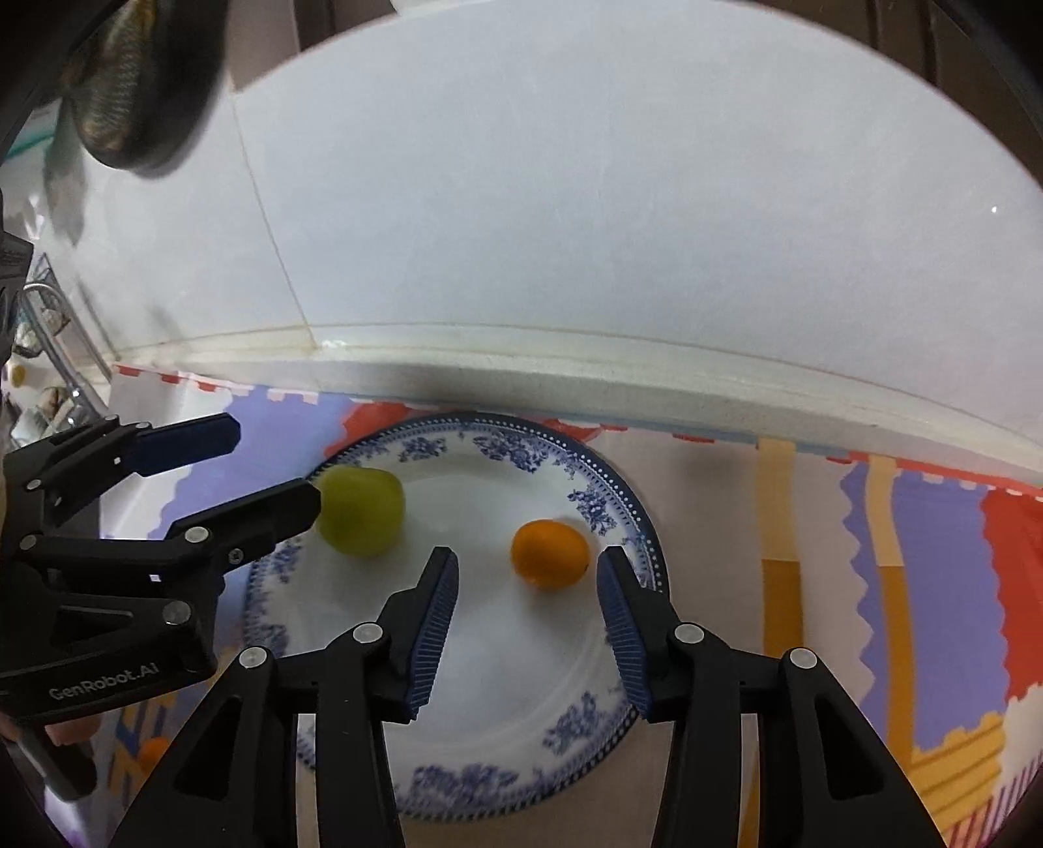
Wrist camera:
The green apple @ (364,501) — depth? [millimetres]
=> approx. 175 millimetres
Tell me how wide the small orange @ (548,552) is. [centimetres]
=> approx. 3.5 centimetres
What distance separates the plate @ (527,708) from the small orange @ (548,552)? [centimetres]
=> approx. 7.0 centimetres
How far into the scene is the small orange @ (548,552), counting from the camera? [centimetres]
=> approx. 17.1 centimetres
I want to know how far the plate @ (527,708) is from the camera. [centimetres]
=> approx. 14.4 centimetres
